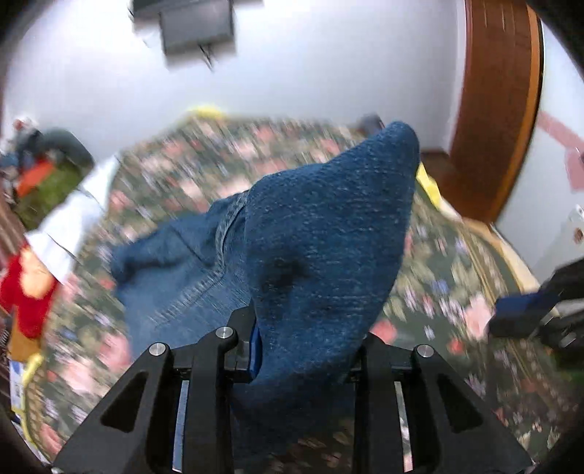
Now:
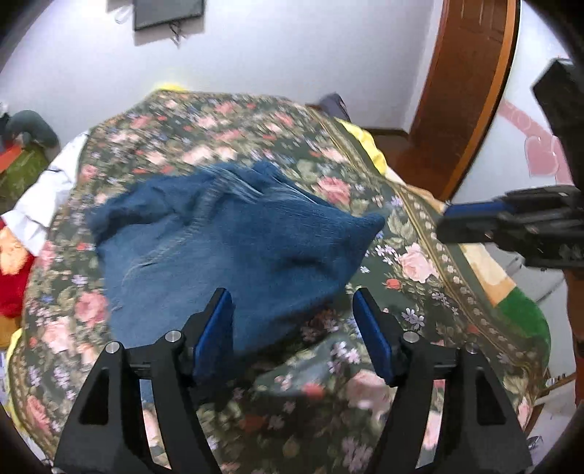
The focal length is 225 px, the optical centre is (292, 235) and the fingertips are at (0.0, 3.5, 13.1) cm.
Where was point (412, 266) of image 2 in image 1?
[476, 322]
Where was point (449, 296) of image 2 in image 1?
[509, 352]
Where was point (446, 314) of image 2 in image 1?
[507, 376]
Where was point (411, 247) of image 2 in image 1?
[476, 299]
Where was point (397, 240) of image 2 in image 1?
[461, 292]
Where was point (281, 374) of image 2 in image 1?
[329, 450]
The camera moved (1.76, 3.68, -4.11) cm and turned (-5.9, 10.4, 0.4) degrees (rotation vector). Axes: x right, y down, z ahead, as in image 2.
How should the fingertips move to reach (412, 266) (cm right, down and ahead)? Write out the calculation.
In image 1: (476, 322)
Lens distortion: too large to triangulate
Depth by eye ~ 26.5 cm
Right of the camera ~ 15.9 cm
Down from the camera ~ 4.1 cm
From the fingertips = (right, down, depth) - fingertips = (15.9, 4.1, 26.5) - (0.0, 3.5, 13.1) = (15.9, 0.6, 13.4) cm
Is that point where the fingertips would close? no
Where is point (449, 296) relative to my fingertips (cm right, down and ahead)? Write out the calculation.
In image 1: (509, 352)
Lens distortion: too large to triangulate
Depth by eye ~ 22.9 cm
Right of the camera ~ 20.1 cm
Down from the camera ~ 7.9 cm
From the fingertips = (right, down, depth) - fingertips = (20.1, 7.9, 22.9) - (0.0, 3.5, 13.1) = (20.1, 4.4, 9.8) cm
Is that point where the fingertips would close? no
